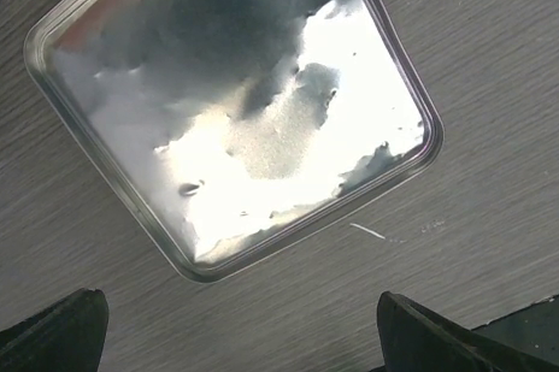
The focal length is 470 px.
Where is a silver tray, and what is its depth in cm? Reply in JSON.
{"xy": [239, 87], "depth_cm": 27.2}
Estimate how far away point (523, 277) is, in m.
0.30
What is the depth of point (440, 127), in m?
0.27
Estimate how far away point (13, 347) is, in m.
0.09
